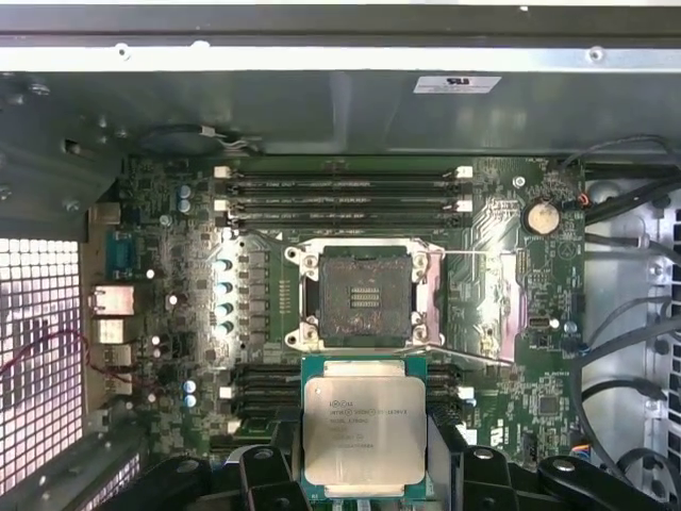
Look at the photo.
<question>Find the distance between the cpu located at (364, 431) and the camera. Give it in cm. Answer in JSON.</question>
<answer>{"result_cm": 14.3}</answer>
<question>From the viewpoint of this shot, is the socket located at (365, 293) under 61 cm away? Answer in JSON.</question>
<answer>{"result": true}</answer>
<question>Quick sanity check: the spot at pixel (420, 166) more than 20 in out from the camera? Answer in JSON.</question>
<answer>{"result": false}</answer>
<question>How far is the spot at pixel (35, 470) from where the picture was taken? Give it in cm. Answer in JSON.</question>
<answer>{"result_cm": 20.2}</answer>
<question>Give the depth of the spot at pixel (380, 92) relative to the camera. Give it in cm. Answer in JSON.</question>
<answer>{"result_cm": 16.5}</answer>
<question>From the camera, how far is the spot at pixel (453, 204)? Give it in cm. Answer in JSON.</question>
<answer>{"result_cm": 26.3}</answer>
